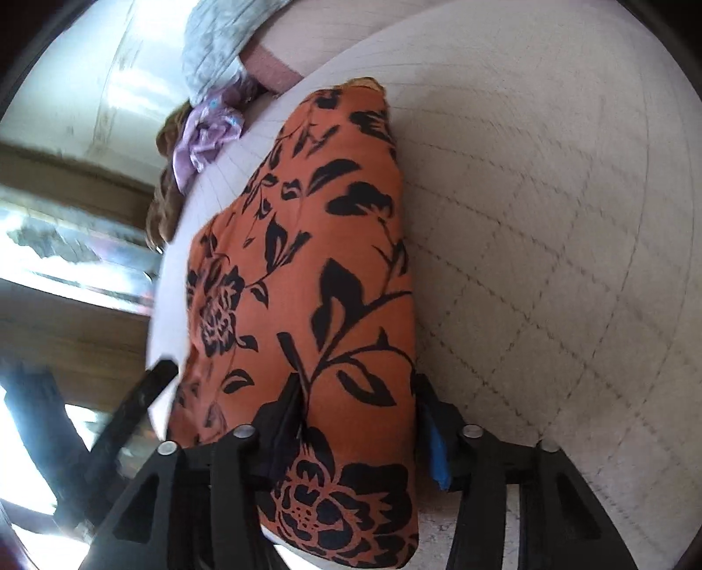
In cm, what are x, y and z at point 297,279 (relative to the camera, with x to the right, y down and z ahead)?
(-2.5, -1.3, 11.4)

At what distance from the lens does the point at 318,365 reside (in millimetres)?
101

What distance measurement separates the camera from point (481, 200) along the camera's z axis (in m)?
0.130

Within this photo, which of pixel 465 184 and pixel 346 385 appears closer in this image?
pixel 346 385

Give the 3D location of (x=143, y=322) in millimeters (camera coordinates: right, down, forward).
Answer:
(-967, 60, 946)

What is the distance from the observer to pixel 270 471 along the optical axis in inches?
2.55

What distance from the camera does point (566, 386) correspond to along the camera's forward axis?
0.088m

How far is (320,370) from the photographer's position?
0.100 meters

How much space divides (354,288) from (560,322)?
0.093 metres

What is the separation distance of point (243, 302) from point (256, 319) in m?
0.025

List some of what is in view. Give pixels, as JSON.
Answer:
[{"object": "window", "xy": [66, 246]}]

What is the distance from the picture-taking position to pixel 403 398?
0.096m

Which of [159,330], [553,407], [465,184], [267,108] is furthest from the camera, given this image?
[159,330]

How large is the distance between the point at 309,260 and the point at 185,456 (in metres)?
0.089

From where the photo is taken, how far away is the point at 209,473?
61mm

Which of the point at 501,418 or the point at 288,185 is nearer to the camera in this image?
the point at 501,418

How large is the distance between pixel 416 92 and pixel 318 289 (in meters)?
0.211

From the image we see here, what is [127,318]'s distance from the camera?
2.914ft
